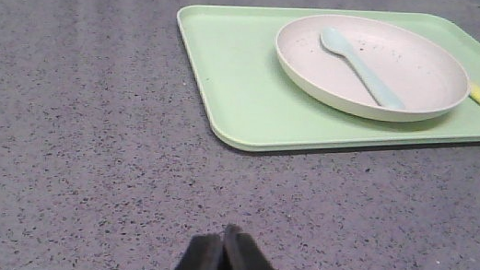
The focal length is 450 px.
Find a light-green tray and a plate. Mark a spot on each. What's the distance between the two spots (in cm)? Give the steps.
Light-green tray: at (258, 111), depth ≈ 41.8 cm
Plate: at (424, 74), depth ≈ 49.8 cm
Offset in the image plane ≈ 19.4 cm
Depth offset = 49.8 - 41.8 = 8.0 cm
Distance = sqrt(offset in the image plane^2 + depth offset^2) = sqrt(19.4^2 + 8.0^2) = 21.0 cm
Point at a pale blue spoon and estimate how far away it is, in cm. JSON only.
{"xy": [333, 41], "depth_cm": 52.3}
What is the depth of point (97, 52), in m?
0.46
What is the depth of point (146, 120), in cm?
39.0
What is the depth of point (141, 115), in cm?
39.3
